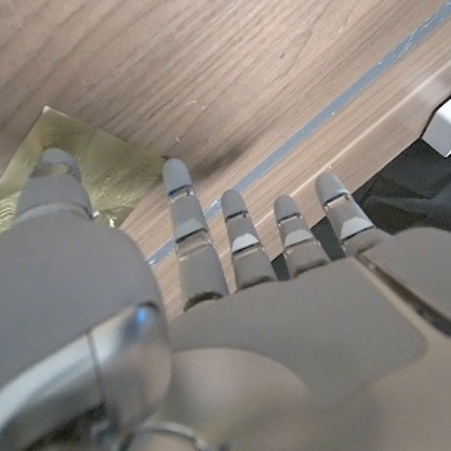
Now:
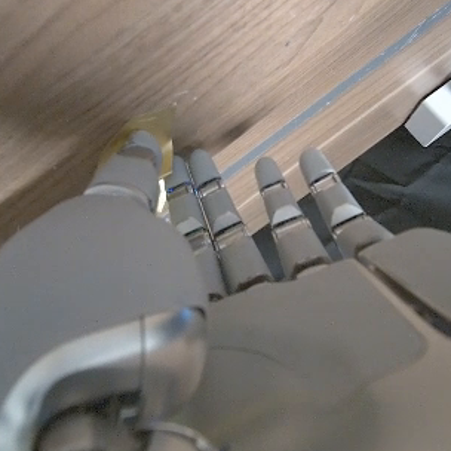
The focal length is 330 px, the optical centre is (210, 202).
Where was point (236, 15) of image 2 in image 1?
[231, 31]
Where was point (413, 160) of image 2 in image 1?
[435, 172]
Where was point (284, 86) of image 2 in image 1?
[285, 96]
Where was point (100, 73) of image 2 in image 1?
[120, 84]
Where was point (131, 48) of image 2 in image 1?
[145, 62]
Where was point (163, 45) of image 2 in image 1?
[171, 59]
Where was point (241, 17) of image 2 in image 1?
[236, 32]
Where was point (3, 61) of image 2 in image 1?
[46, 75]
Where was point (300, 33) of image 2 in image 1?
[293, 45]
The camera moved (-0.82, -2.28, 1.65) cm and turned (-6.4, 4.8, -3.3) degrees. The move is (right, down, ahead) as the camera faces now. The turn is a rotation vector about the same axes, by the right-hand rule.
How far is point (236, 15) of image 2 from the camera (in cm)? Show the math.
Same point in image 1: (231, 31)
Lens distortion: small, but non-square pixels can throw off triangulation
Estimated depth ≈ 13.2 cm
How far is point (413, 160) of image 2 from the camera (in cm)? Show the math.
Same point in image 1: (435, 172)
Lens distortion: small
Corrected for the turn = (435, 172) rotated by (6.4, -4.8, 3.3) degrees = (402, 149)
Shift in x = 402 - 413 = -11 px
Pixels from centre = 402 - 210 = 192 px
Depth = (focal length × move right - pixels from centre × move ahead) / shift = (330 × (-0.82) - 192 × 1.65) / (-11) = (-270.6 - 316.8) / (-11) = -587.4 / (-11) = 53.4 cm
